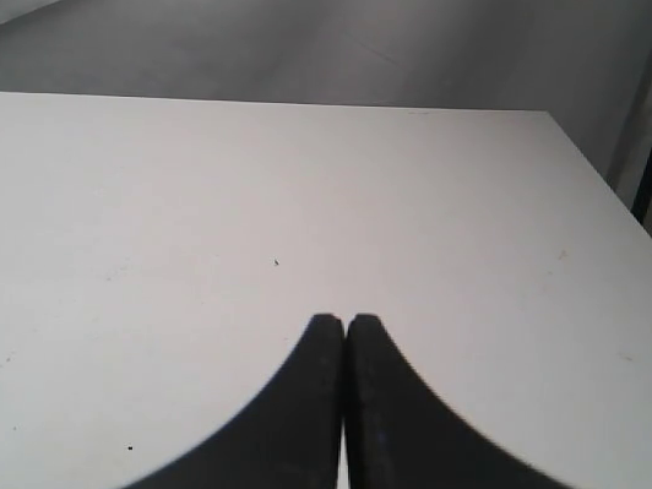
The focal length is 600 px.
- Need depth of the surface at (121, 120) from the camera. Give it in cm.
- about 60.5 centimeters
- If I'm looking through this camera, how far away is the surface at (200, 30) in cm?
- about 81.9 centimeters
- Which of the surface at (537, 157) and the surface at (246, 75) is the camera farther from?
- the surface at (246, 75)
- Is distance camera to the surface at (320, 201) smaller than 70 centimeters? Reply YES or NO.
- YES
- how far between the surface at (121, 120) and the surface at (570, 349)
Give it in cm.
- about 46.2 centimeters
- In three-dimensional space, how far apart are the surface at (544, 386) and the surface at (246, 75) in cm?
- about 64.3 centimeters
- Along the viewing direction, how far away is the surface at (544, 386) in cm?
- about 36.0 centimeters
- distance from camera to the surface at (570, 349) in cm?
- about 38.6 centimeters
